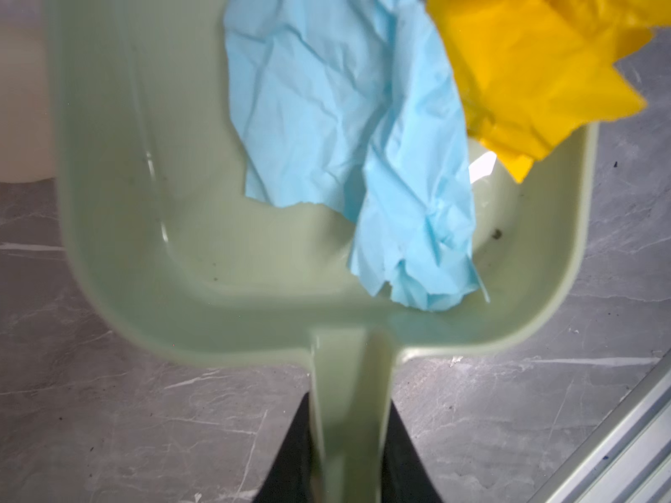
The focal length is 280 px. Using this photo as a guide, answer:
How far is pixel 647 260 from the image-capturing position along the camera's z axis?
0.232 metres

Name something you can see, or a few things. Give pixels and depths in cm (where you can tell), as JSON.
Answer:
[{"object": "light blue paper scrap", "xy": [346, 130], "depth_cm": 8.1}, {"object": "pale green dustpan", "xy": [197, 243]}]

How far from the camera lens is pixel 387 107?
0.259ft

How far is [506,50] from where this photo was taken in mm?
67

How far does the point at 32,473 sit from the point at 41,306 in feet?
0.447

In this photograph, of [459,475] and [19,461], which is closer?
[459,475]

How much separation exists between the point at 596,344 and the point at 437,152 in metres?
0.273

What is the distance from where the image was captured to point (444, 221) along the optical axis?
0.081 metres

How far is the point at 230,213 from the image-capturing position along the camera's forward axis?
0.093 meters

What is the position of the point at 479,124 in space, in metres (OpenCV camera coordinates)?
(0.040, -0.033, 0.076)

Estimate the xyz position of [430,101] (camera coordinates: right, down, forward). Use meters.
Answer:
(0.025, -0.037, 0.073)

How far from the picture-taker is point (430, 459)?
241 mm

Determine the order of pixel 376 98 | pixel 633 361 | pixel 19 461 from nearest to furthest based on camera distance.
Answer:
pixel 376 98, pixel 633 361, pixel 19 461

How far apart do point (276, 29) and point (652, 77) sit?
346 mm

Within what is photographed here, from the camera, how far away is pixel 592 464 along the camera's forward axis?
23.6 centimetres

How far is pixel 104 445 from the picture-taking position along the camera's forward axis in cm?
25.7

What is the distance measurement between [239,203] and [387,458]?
3.14 inches

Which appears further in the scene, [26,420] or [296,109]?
[26,420]
